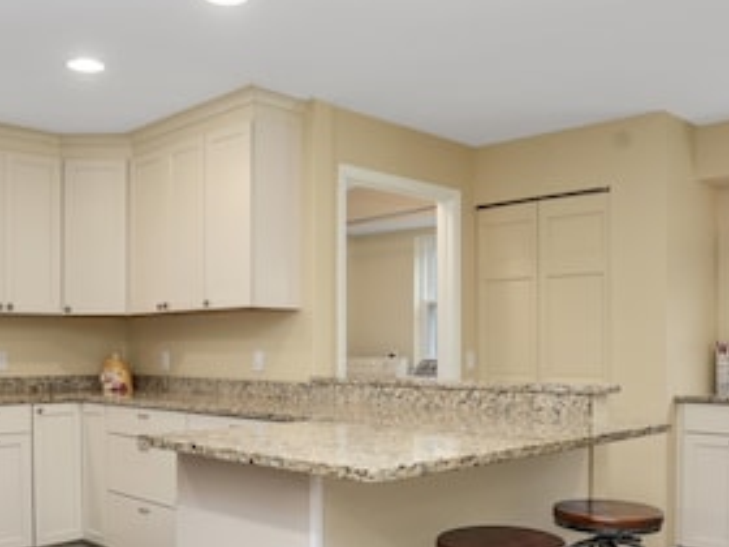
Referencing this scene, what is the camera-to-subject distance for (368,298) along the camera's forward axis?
8.05 meters

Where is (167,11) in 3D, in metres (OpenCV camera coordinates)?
(-0.74, -0.98, 3.27)

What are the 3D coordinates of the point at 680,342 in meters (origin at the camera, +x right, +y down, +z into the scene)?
(1.73, 0.39, 4.57)

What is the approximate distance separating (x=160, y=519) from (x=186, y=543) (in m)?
1.73

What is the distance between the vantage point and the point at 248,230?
166 inches

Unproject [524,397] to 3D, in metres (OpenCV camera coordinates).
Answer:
(0.53, 0.41, 2.73)

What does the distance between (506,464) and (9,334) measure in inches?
136

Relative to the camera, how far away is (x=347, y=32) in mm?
3478

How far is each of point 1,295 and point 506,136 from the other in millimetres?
3084

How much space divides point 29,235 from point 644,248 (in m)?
3.46

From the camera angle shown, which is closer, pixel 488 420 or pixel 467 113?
pixel 488 420

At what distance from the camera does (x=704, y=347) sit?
4836mm

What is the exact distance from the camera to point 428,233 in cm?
765

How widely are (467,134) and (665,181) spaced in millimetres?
1177

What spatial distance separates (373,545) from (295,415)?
1615 mm

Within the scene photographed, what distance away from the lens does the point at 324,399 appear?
3.61 metres

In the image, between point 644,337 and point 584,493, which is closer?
point 584,493

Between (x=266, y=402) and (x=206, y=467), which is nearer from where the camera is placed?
(x=206, y=467)

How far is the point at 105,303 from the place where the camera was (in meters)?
4.96

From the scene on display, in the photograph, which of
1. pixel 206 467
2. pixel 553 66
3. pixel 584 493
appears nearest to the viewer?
pixel 206 467

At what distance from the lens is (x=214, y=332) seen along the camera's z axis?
193 inches

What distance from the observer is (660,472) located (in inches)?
174

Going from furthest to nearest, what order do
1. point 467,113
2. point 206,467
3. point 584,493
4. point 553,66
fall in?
1. point 467,113
2. point 553,66
3. point 584,493
4. point 206,467
